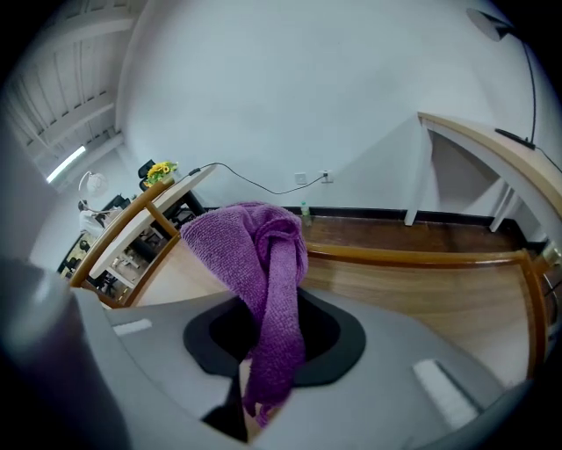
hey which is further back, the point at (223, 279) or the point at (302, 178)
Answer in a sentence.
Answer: For the point at (223, 279) versus the point at (302, 178), the deeper object is the point at (302, 178).
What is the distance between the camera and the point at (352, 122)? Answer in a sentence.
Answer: In camera coordinates, the point at (352, 122) has a depth of 21.2 inches.
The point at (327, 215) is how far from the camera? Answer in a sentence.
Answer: From the look of it, the point at (327, 215) is 39.8 inches from the camera.
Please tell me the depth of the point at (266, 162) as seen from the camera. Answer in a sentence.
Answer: The point at (266, 162) has a depth from the camera of 37.0 inches.
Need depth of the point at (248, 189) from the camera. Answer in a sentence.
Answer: The point at (248, 189) appears at a camera distance of 47.6 inches.
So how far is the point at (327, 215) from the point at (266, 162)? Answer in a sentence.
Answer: The actual distance between the point at (327, 215) and the point at (266, 162) is close to 24.3 inches.
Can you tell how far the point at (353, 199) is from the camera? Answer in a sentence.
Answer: In camera coordinates, the point at (353, 199) has a depth of 32.9 inches.
